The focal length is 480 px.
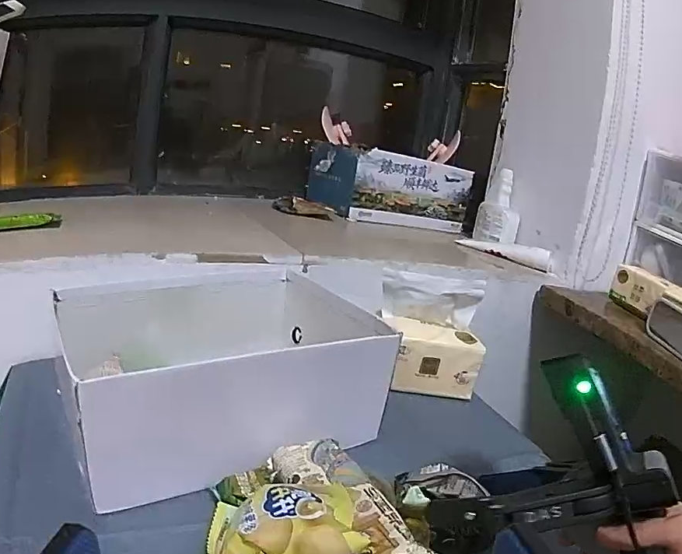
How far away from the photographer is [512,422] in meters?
0.94

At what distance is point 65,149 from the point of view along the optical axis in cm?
92.4

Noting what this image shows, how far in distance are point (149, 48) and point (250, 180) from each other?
40.5 cm

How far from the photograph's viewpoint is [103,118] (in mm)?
942

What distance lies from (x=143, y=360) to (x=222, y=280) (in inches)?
5.00

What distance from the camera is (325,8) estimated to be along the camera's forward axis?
103.7cm

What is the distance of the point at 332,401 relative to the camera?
0.40 m

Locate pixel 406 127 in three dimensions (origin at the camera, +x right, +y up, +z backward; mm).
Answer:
(181, 418, -1270)

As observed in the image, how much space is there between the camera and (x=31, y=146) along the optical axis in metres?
0.89

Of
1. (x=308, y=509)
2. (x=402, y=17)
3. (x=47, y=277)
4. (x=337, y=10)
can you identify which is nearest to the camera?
(x=308, y=509)

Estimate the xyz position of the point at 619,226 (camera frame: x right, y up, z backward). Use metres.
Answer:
(0.571, 0.135, -0.870)

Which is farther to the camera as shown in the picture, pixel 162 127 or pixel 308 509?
pixel 162 127

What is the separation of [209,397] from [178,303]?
0.20m

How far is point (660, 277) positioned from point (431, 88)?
75.9cm

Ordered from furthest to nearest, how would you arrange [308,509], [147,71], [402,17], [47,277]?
[402,17] > [147,71] > [47,277] > [308,509]

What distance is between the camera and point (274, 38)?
1046 millimetres

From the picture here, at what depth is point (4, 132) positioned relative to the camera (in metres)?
0.84

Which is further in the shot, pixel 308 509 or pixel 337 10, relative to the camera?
pixel 337 10

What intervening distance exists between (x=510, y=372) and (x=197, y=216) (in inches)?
25.42

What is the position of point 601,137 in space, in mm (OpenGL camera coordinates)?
(498, 296, -804)

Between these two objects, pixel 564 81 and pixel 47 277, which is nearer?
pixel 47 277

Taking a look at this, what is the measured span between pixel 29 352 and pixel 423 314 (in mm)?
489

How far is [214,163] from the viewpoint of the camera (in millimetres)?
1081
